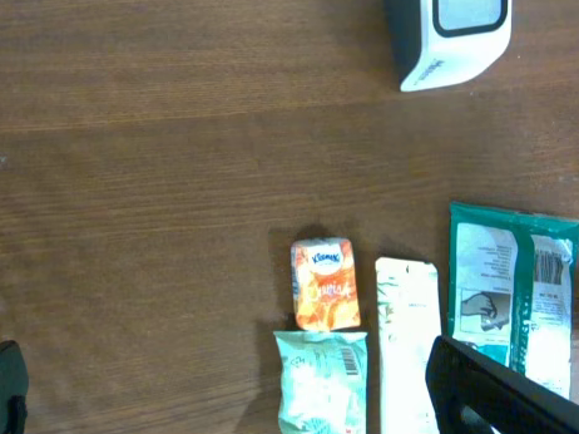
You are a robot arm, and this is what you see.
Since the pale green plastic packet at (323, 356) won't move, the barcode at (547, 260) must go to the left in the image to meet it.
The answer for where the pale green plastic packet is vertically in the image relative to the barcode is down.
